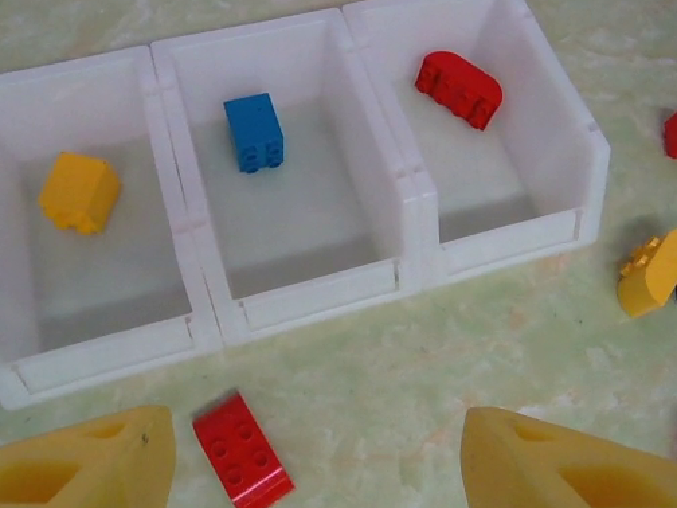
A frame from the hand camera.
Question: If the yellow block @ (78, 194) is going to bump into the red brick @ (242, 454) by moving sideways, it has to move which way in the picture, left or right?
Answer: Right.

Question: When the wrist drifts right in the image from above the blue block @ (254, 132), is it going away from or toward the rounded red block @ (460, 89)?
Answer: Toward.

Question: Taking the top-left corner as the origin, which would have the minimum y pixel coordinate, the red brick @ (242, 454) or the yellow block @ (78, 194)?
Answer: The yellow block.

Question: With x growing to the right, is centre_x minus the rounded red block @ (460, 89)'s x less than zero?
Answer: Yes.

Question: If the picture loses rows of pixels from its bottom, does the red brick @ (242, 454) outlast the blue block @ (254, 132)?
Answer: No.

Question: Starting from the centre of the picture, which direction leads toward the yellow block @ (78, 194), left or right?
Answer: Left.

